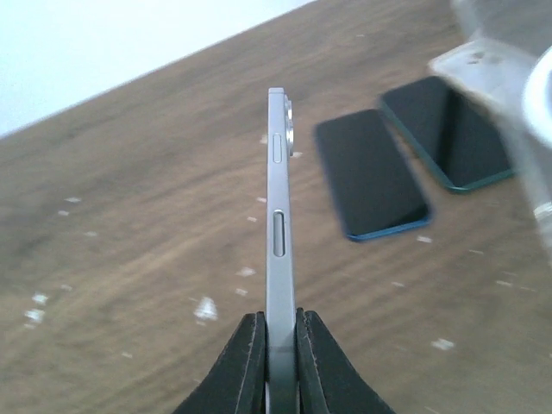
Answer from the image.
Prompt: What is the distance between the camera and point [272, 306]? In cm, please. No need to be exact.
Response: roughly 9 cm

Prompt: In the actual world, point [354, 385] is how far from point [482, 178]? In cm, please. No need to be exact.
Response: roughly 27 cm

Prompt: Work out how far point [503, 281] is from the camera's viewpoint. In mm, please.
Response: roughly 226 mm

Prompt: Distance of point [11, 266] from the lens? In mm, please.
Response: roughly 341 mm

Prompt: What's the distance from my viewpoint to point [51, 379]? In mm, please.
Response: roughly 256 mm

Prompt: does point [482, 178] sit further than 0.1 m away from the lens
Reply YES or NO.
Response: YES

